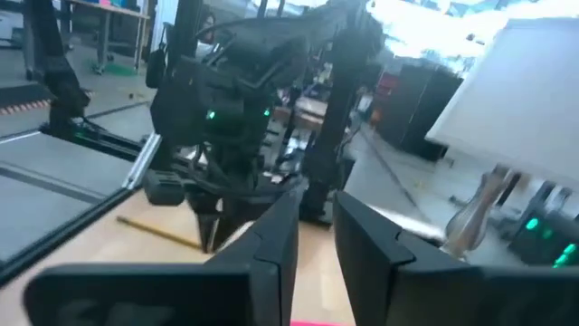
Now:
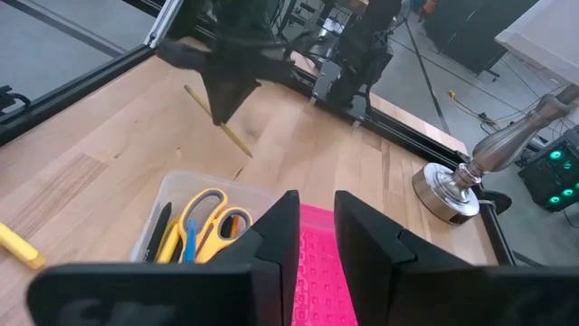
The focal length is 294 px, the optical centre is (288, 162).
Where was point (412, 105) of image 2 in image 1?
[386, 201]
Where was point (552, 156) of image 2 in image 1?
[528, 226]
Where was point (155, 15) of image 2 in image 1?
[133, 161]
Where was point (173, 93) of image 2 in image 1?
[150, 228]
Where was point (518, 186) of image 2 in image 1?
[514, 262]
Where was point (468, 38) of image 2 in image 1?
[416, 136]
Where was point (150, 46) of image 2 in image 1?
[128, 188]
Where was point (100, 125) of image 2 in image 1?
hidden
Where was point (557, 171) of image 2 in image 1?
[540, 241]
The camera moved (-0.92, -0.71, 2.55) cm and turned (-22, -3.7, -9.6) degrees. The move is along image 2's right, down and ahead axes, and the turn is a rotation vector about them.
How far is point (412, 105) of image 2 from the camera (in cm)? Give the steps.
In image 1: (386, 201)
Lens distortion: small
Corrected for the turn = (386, 201) rotated by (22, 3.7, 9.6) degrees = (411, 105)
Disparity in x = 411 - 412 = -1 px, too small to triangulate
Estimated depth ≈ 318.5 cm
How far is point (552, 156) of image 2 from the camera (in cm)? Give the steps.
In image 1: (528, 226)
Lens distortion: small
Corrected for the turn = (528, 226) rotated by (22, 3.7, 9.6) degrees = (547, 154)
Disparity in x = 547 - 552 = -5 px, too small to triangulate
Estimated depth ≈ 304.2 cm
